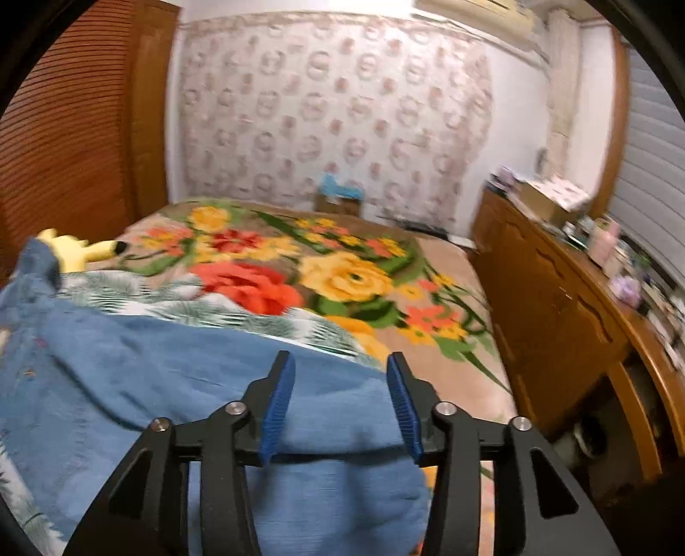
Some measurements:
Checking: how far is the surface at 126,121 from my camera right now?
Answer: 0.76 meters
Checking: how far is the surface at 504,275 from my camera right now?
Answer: 1.37 meters
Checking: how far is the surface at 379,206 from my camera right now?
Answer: 1.85 meters
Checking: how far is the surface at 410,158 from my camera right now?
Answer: 1.64 meters
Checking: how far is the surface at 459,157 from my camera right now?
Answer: 1.59 meters
